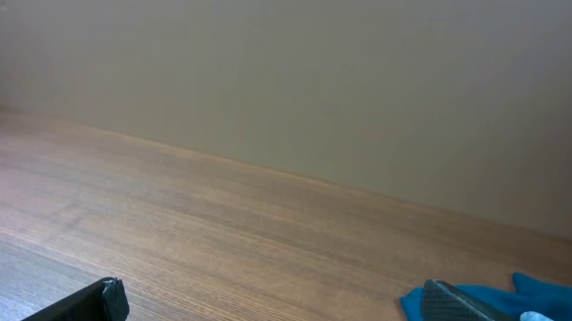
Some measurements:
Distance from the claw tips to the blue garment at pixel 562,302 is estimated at 44.7 centimeters.
